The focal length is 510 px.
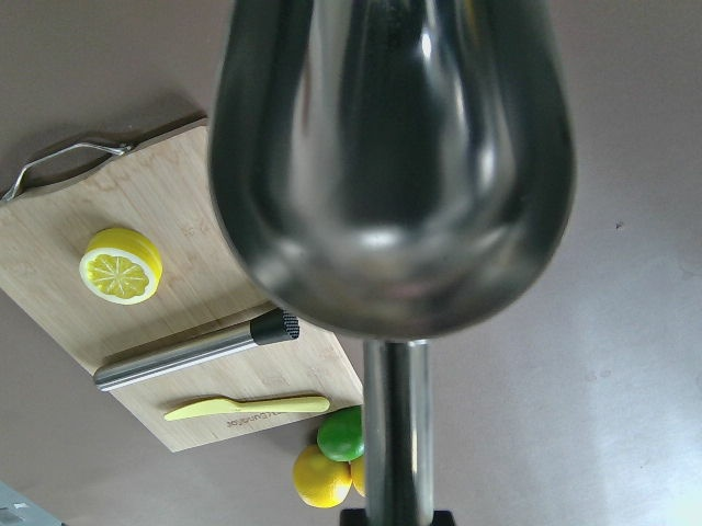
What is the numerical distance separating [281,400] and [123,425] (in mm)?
199

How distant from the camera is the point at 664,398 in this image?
0.569 meters

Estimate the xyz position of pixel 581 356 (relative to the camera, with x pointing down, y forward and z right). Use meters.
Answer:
(0.099, 0.524, 0.237)

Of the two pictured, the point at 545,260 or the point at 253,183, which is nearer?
the point at 253,183

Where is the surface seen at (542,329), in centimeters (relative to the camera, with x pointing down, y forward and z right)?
(6.7, 49.9, 18.7)

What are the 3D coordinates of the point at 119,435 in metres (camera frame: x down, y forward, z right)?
(0.203, 0.589, -0.271)

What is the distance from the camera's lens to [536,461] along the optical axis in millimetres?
640

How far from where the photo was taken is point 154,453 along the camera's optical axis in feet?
2.007

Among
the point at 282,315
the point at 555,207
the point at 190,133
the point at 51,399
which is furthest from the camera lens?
the point at 51,399

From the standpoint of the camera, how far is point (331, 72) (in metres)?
0.110

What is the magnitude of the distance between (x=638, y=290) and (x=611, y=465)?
301 mm

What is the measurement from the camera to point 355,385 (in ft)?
1.715

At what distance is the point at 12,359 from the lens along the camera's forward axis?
20.09 inches

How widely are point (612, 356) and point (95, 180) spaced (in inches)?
20.02

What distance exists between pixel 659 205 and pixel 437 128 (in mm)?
387

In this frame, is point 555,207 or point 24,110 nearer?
point 555,207

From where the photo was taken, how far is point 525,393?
1.834ft

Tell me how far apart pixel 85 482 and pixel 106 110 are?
51.5 centimetres

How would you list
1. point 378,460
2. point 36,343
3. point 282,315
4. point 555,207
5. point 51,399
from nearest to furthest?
point 378,460 → point 555,207 → point 282,315 → point 36,343 → point 51,399

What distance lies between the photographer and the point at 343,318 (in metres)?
0.105

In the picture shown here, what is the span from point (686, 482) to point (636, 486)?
6.6 centimetres

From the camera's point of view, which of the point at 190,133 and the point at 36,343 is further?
the point at 36,343

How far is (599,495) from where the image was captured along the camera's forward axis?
2.278 ft
